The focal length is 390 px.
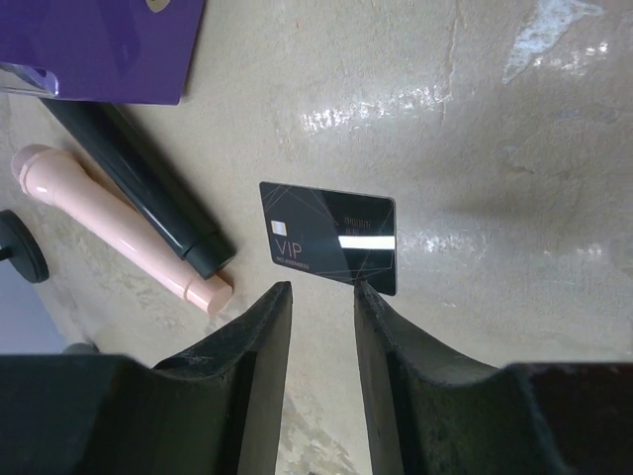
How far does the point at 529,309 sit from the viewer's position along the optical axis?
0.162 meters

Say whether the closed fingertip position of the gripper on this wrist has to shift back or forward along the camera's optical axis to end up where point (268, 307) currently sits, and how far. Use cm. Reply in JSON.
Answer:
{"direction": "back", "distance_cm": 3.8}

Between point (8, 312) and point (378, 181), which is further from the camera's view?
point (8, 312)

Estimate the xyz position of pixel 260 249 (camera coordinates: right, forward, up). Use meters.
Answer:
(-0.041, 0.249, -0.004)

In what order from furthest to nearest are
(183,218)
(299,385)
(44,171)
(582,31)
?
(44,171)
(299,385)
(183,218)
(582,31)

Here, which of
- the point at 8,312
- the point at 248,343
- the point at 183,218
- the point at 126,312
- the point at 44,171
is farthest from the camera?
the point at 8,312

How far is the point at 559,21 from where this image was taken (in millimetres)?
118

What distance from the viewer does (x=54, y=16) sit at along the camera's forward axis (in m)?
0.150

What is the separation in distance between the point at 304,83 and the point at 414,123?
0.187 ft

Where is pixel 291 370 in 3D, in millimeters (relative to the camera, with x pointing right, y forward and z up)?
(-25, 288, -94)

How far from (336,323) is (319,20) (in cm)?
16.0

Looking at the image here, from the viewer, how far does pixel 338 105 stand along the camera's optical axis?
0.174 metres

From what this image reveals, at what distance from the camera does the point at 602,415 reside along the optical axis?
0.101 feet

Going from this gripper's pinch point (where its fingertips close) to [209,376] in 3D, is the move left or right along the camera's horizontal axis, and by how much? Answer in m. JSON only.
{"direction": "left", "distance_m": 0.016}

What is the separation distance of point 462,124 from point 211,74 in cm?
13.9

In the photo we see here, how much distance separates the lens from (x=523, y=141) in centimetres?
13.7

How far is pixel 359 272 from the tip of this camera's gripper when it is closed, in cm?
6.2

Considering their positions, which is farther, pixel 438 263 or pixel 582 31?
pixel 438 263

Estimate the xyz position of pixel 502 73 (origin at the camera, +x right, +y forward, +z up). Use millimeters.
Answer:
(61, 132, 58)

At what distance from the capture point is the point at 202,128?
23.3cm

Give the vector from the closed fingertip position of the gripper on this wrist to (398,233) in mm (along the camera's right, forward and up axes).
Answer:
(36, 34, 23)

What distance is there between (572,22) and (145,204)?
23.6 centimetres

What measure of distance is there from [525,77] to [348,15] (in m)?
0.072

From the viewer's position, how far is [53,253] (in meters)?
0.510

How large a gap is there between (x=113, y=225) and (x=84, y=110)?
0.085m

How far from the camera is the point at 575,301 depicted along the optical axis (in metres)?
0.149
